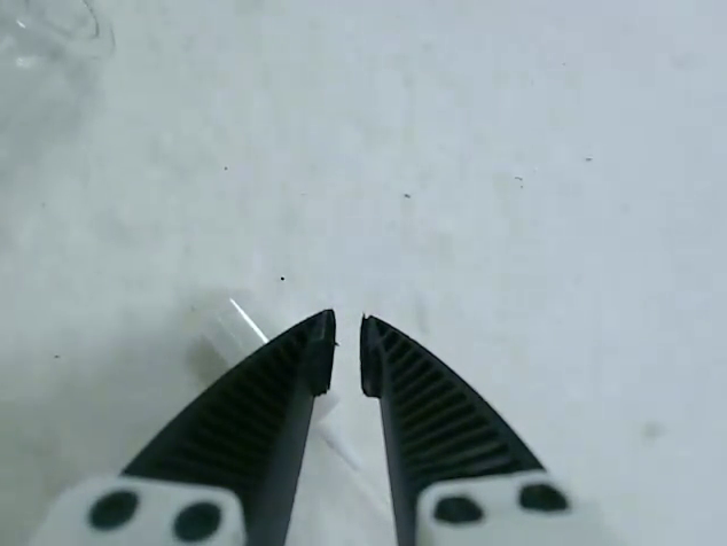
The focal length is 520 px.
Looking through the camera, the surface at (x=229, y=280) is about 15.7 centimeters away.
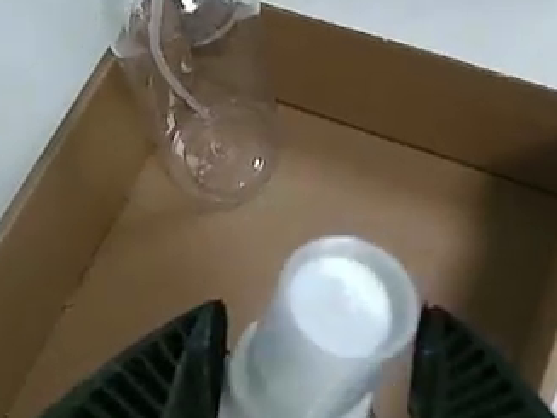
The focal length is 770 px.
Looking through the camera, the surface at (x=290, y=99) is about 27.8 centimeters away.
